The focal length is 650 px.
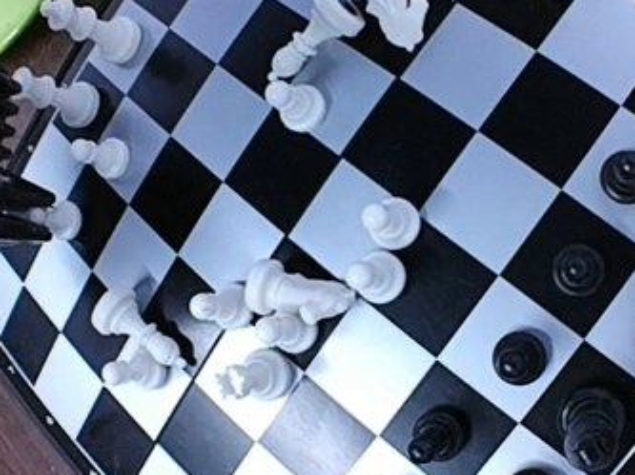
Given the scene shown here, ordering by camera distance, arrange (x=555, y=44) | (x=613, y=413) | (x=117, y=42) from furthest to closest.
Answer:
(x=117, y=42), (x=555, y=44), (x=613, y=413)

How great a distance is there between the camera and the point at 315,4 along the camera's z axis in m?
0.20

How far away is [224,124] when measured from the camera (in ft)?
0.75

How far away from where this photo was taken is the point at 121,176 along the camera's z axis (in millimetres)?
248

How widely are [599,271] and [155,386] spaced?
15.9cm

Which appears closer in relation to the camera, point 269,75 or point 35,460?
point 269,75

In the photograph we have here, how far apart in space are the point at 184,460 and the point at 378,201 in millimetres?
119

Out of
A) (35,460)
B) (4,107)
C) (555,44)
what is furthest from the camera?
(35,460)

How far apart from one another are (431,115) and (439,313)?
2.42 inches

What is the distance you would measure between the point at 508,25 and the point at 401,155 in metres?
0.05

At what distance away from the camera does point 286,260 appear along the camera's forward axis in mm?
215

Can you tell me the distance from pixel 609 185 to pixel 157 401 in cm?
17.4

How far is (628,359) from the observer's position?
16.7cm

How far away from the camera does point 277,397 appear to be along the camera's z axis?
207 mm

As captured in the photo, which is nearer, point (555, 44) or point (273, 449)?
point (555, 44)

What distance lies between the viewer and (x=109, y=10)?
26.2cm

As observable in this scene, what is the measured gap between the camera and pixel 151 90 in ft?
0.81

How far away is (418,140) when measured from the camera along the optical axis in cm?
19.9

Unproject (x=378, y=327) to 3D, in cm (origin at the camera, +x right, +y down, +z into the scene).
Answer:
(1.9, 2.8, 19.9)

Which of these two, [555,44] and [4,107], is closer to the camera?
[4,107]

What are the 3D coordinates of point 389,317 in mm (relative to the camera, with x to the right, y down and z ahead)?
(22, 25, 198)

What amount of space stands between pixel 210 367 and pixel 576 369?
123mm

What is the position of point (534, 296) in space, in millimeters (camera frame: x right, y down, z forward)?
(63, 17, 180)
